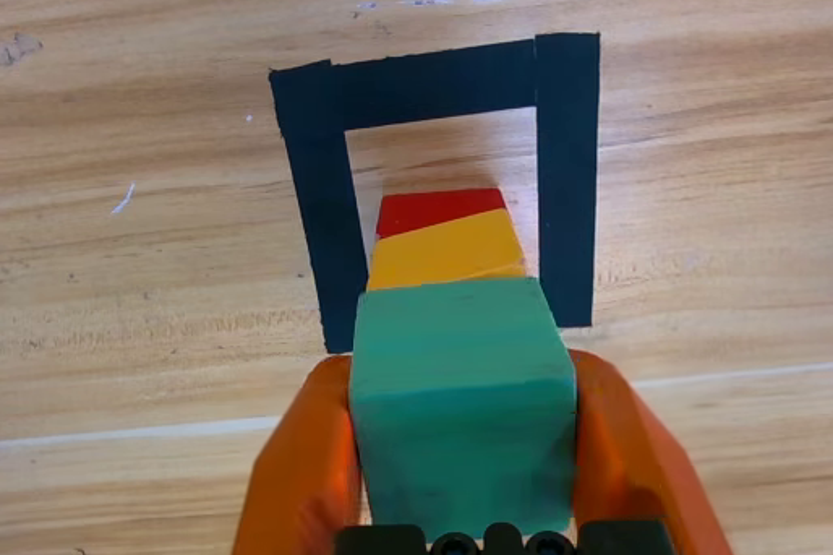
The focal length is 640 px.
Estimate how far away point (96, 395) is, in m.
0.258
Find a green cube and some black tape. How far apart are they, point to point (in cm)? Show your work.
Green cube: pixel (462, 383), depth ~ 11.1 cm
Black tape: pixel (545, 72), depth ~ 19.9 cm
Difference in the image plane ~ 9.7 cm
Depth difference = 19.9 - 11.1 = 8.8 cm
Straight-line distance = sqrt(difference in the image plane**2 + depth difference**2) = sqrt(9.7**2 + 8.8**2) = 13.1 cm
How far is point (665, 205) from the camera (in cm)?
22.0
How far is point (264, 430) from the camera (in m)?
0.267
